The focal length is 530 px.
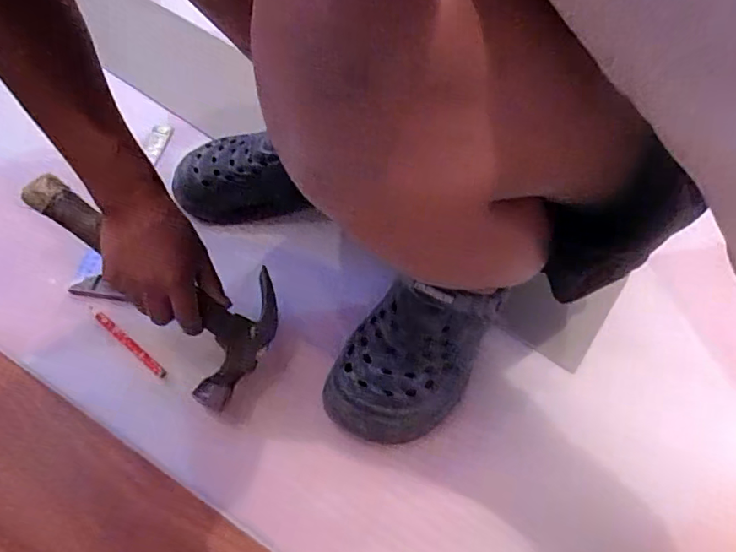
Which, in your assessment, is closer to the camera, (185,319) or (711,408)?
(185,319)

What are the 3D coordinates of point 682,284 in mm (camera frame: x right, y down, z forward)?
(397, 11, 672)

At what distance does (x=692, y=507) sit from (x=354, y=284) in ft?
1.35

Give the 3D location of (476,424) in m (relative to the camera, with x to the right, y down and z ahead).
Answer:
(0.111, 0.152, 0.544)

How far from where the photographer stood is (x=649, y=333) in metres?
0.64

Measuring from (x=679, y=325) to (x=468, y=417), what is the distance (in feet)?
1.00

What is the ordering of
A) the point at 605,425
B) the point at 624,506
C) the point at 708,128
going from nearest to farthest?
the point at 708,128, the point at 624,506, the point at 605,425

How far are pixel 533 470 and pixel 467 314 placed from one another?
166 millimetres

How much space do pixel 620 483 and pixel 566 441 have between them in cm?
6.0

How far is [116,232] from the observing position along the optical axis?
19.40 inches

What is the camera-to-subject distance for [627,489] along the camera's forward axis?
0.52 metres

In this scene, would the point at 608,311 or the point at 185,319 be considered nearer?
the point at 185,319

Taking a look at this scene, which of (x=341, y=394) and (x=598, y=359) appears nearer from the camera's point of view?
(x=341, y=394)

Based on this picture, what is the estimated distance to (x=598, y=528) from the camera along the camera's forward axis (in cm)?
49.3

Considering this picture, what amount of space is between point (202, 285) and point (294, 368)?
0.14 meters

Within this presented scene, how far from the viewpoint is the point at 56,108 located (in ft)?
1.46

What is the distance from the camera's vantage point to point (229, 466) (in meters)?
0.51

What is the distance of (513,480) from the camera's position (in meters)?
0.52

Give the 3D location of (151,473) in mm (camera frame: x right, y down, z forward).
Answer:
(-208, 190, 511)

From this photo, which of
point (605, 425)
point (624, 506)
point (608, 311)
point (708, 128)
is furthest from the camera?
point (608, 311)

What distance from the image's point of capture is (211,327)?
0.53 m

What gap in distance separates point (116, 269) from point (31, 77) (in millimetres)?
171

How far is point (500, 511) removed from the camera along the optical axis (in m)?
0.50
